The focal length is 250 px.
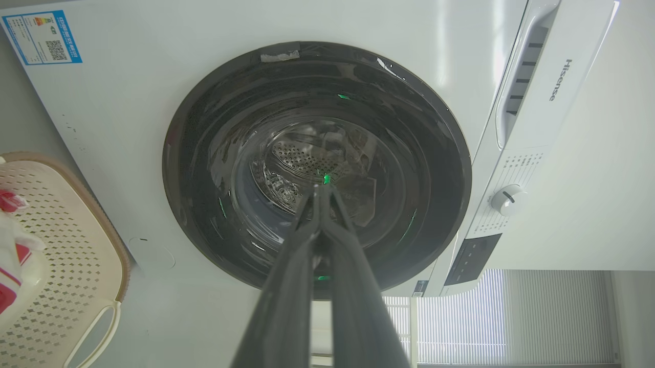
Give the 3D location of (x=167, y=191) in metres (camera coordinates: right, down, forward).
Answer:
(-0.267, 0.027, 0.418)

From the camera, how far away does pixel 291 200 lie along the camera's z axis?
521 millimetres

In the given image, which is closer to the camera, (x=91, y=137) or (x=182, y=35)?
(x=182, y=35)

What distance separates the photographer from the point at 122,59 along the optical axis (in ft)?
1.12

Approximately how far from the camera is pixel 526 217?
0.54 meters

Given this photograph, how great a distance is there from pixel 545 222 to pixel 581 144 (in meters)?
0.19

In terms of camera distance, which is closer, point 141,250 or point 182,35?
point 182,35

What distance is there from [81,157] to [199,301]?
657mm

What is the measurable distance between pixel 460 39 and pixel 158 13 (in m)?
0.38

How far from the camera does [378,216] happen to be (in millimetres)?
486

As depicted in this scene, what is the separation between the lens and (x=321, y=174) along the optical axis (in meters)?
0.48

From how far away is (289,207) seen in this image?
0.53 meters

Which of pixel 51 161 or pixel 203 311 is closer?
pixel 51 161

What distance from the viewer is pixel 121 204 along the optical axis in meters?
0.50

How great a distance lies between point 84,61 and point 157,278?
1.723 ft

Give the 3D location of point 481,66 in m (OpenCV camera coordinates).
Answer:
(0.203, -0.144, 0.322)

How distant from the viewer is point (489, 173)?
0.42m

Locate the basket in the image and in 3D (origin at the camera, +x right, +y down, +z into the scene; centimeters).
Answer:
(71, 245), at (-42.8, 11.6, 40.0)
